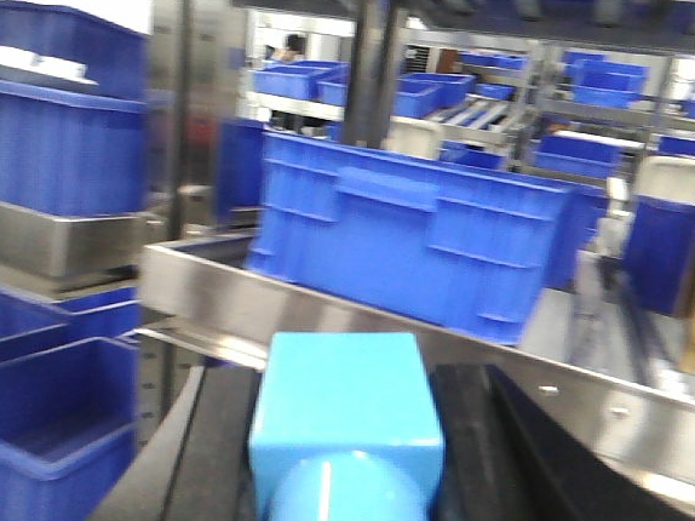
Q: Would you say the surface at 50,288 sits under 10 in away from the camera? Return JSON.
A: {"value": false}
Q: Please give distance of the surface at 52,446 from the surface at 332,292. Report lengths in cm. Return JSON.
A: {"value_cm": 68.2}
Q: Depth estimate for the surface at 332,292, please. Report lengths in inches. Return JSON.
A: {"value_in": 26.7}
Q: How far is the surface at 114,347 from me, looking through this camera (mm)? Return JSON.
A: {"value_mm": 1183}
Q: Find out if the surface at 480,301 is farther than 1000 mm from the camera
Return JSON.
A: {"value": false}
